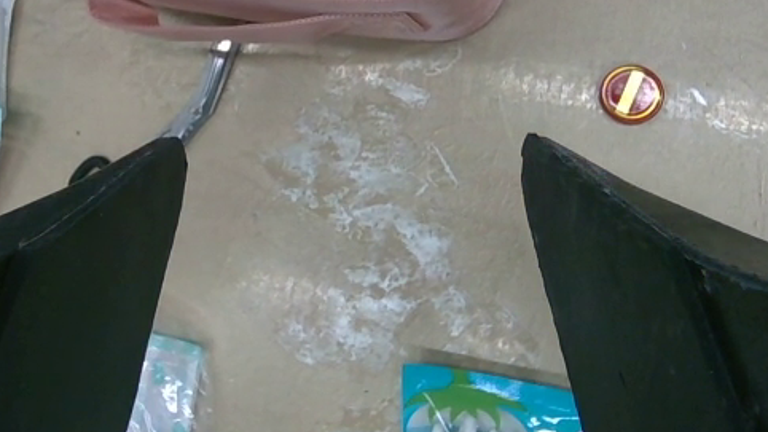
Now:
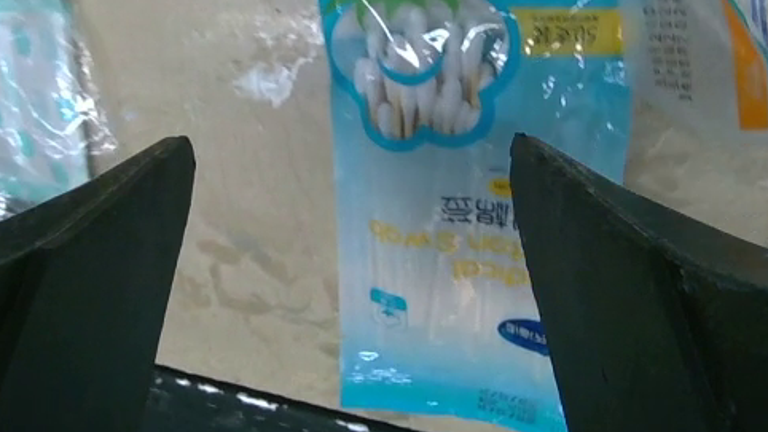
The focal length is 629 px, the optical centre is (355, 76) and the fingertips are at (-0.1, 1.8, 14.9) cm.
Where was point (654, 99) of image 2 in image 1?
out of view
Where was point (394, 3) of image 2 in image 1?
[456, 412]
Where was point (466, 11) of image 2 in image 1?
[505, 425]
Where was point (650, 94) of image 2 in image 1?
out of view
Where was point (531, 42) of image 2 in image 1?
out of view
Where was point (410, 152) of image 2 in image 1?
out of view
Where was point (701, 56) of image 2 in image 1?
out of view
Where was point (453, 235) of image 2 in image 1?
out of view
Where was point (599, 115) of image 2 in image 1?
out of view
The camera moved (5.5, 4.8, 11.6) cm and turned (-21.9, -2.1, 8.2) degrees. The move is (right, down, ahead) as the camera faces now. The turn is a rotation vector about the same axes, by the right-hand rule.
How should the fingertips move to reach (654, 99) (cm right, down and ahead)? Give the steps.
Match in image 1: out of view, so can't triangulate
Estimated depth ≈ 16.9 cm
Right of the camera = (x - centre x) × depth / focal length = (654 - 355) × 16.9 / 629 = 8.0 cm
Down from the camera = (y - centre y) × depth / focal length = (99 - 76) × 16.9 / 629 = 0.6 cm
Offset = (right, down, depth) - fingertips = (8.0, 0.6, 16.9) - (-0.1, 1.8, 14.9) = (8.1, -1.2, 2.0) cm
Would closing now pinch that exact spot? no
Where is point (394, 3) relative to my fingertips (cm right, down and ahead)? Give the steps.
Match in image 1: (456, 412)
Lens distortion: small
Corrected for the turn = (456, 412) rotated by (21.9, 2.1, -8.2) degrees = (494, 130)
Shift in y = 130 - 3 = 127 px
Pixels from centre = 130 - 76 = 54 px
Depth = (focal length × move down - pixels from centre × move ahead) / shift = (629 × 4.8 - 54 × 11.6) / 127 = (3019.2 - 626.4) / 127 = 2392.8 / 127 = 18.8 cm
Right of the camera = (x - centre x) × depth / focal length = (394 - 355) × 18.8 / 629 = 1.2 cm
Down from the camera = (y - centre y) × depth / focal length = (3 - 76) × 18.8 / 629 = -2.2 cm
Offset = (right, down, depth) - fingertips = (1.2, -2.2, 18.8) - (-0.1, 1.8, 14.9) = (1.3, -4.0, 3.9) cm
Would closing now pinch that exact spot? no
